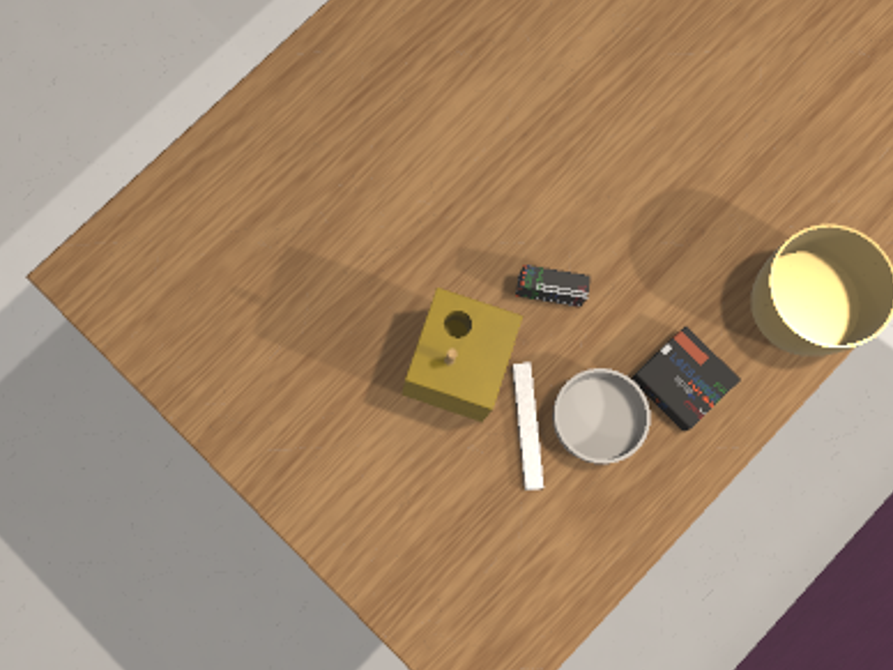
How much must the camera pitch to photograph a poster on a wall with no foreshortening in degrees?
76
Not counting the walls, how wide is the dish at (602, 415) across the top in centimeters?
7.2
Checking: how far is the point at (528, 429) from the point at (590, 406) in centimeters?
5.6
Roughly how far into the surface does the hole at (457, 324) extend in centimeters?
3.4
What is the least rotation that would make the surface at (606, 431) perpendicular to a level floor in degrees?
90
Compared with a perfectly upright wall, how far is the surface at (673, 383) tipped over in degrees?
90
